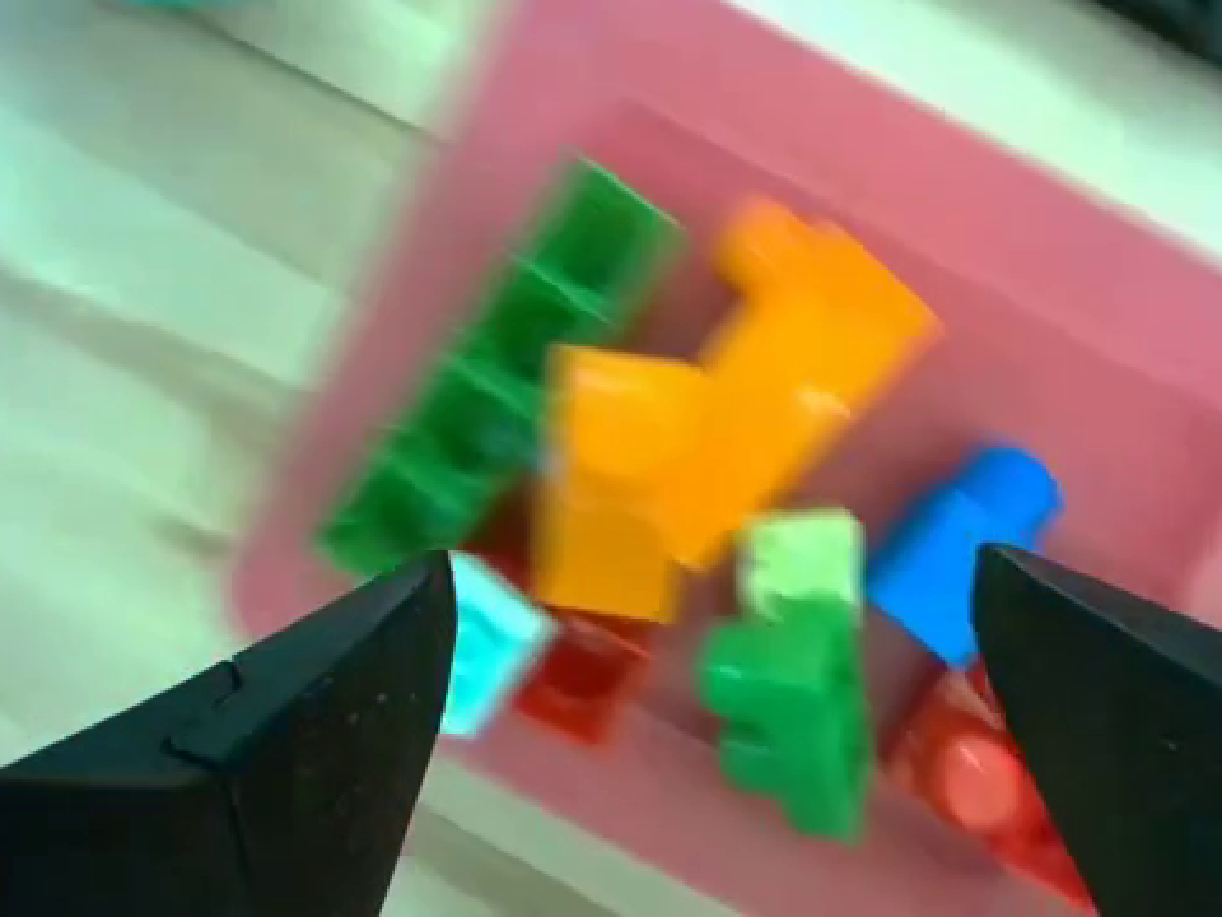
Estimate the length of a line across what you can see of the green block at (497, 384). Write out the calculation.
True span ~ 2.9 cm
Opposite edges: (448, 351), (538, 413)
Span in pixels = sqrt((538 - 448)**2 + (413 - 351)**2) = 109 px
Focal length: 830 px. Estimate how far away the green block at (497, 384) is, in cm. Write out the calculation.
Depth = focal length * true span / span in pixels = 830 * 2.9 / 109 = 22.1 cm
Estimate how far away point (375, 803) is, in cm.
8.1
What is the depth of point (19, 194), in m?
0.26
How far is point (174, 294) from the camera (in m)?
0.26
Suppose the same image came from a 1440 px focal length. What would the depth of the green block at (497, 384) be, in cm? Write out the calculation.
Depth = focal length * true span / span in pixels = 1440 * 2.9 / 109 = 38.3 cm
